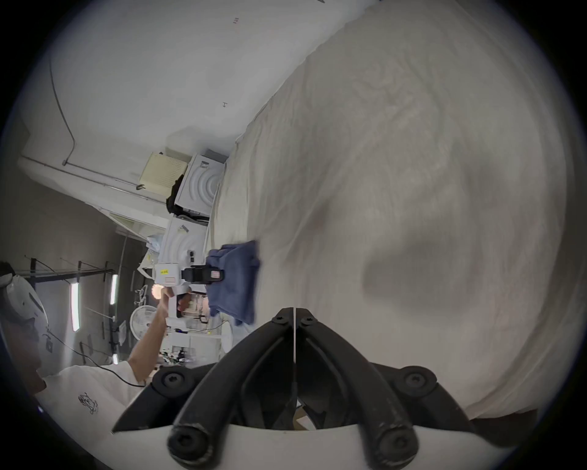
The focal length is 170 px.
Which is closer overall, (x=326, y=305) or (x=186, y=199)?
(x=326, y=305)

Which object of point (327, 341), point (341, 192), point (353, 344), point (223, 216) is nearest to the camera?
point (327, 341)

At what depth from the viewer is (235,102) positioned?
0.987 m

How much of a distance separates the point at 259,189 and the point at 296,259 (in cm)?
26.6

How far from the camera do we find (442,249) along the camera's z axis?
0.100 m

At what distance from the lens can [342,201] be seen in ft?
0.653

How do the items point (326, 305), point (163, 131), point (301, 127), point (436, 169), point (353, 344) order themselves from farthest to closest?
point (163, 131) → point (301, 127) → point (326, 305) → point (353, 344) → point (436, 169)

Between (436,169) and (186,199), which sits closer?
(436,169)

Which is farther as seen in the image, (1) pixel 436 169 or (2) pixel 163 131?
(2) pixel 163 131

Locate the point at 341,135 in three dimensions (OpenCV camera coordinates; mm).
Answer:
(71, -147, 223)

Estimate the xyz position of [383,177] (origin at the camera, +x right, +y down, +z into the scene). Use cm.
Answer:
(9.2, -5.9, 15.7)

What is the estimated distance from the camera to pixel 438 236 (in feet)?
0.344

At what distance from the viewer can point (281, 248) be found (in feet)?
0.940

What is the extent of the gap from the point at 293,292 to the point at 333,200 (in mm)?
135

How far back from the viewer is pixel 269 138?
50.9 cm

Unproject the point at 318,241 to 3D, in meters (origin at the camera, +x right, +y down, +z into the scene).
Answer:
(0.031, 0.008, 0.219)

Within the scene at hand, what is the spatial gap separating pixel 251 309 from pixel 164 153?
2158mm

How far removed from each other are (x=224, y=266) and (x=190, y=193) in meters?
1.260

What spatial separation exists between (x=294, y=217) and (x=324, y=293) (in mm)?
133

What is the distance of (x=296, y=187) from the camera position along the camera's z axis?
29.1 cm

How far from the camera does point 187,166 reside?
5.015ft

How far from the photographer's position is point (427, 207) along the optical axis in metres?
0.116

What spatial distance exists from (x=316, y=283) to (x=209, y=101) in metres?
1.454
